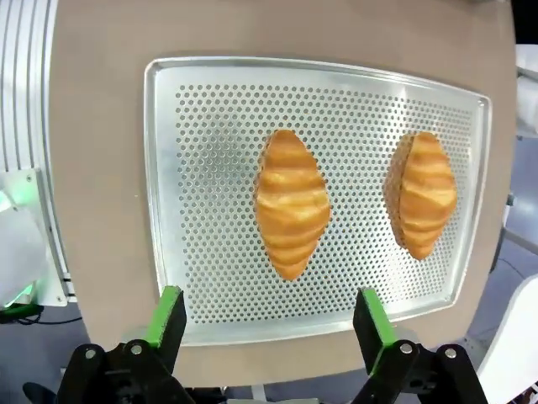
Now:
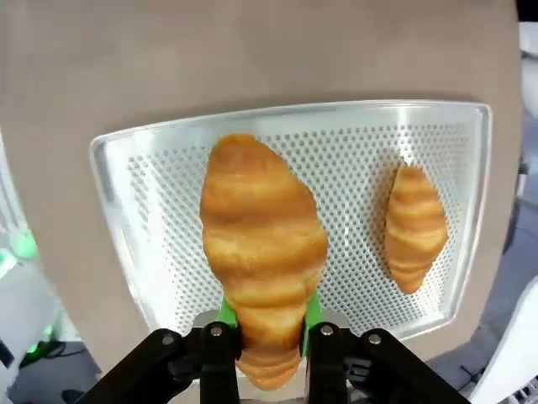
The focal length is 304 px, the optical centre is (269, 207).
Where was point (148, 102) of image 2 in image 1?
[208, 38]
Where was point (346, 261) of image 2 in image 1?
[364, 219]
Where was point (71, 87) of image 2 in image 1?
[136, 14]
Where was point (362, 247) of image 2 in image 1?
[379, 206]
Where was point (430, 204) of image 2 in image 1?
[443, 166]
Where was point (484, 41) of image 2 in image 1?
[487, 45]
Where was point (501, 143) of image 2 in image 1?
[499, 134]
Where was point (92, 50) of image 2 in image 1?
out of view
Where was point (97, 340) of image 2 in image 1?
[94, 288]
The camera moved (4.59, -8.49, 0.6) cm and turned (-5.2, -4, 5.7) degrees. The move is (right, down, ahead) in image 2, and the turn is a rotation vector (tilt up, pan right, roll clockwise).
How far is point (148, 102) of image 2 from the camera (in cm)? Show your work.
In image 1: (208, 38)
Lens distortion: too large to triangulate
Depth by eye ~ 23.3 cm
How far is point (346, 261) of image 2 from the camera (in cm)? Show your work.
In image 1: (364, 219)
Lens distortion: small
Without the rotation = (364, 219) rotated by (5.2, 4, -5.7) degrees = (387, 181)
Parallax in y = 181 - 261 = -80 px
Pixels from centre = 181 - 207 = -26 px
Depth = (focal length * move down - pixels from centre * move ahead) / parallax = (304 * (-8.49) - (-26) * 0.6) / (-80) = (-2580.96 - (-15.6)) / (-80) = -2565.36 / (-80) = 32.1 cm
